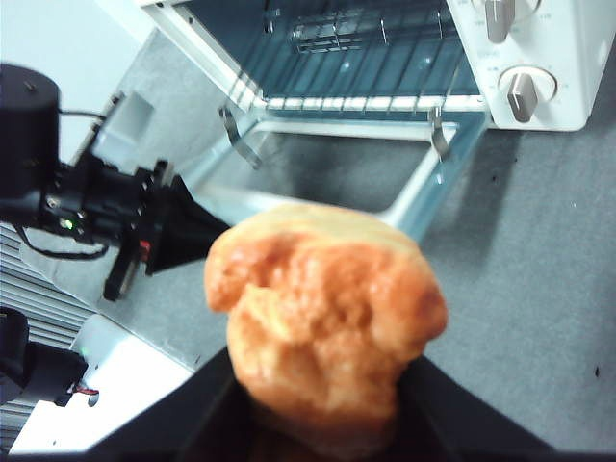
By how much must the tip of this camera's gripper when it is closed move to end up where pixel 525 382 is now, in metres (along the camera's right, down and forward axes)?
(0.139, 0.073, 0.168)

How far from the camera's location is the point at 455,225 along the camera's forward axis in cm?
36.5

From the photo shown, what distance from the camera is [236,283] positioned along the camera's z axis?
0.085 m

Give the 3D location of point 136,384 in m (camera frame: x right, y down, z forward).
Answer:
(-0.196, 0.169, 0.477)

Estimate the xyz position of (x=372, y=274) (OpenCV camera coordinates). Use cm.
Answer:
(1.1, 0.8, 8.0)

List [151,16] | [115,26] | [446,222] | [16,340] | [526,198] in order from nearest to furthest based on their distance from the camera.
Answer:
[526,198]
[446,222]
[151,16]
[16,340]
[115,26]

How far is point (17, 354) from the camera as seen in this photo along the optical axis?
1.513 ft

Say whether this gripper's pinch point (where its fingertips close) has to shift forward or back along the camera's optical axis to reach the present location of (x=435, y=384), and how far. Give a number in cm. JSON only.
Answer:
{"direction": "back", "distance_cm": 3.8}

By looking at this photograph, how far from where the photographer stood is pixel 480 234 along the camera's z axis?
351 millimetres

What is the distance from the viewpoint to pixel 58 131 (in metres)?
0.301

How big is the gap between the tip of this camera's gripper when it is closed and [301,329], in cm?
4.6

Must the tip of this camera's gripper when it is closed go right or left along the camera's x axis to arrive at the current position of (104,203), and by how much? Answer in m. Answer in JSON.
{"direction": "left", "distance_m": 0.159}

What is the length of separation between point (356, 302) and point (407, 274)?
0.035 ft

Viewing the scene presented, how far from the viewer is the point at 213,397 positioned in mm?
81

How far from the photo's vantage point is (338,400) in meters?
0.078

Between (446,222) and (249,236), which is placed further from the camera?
(446,222)

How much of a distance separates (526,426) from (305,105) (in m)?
0.357

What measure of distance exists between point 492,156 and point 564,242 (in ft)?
0.320

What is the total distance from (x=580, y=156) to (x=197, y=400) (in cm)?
35.2

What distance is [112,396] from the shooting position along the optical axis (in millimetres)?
487

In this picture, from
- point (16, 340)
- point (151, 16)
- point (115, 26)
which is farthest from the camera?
point (115, 26)

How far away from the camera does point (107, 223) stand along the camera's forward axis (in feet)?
1.085

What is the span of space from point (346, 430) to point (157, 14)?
1.423 ft

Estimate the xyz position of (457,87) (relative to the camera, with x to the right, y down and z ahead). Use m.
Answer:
(0.115, -0.116, 0.354)

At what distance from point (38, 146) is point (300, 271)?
11.11 inches

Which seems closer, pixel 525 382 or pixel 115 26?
pixel 525 382
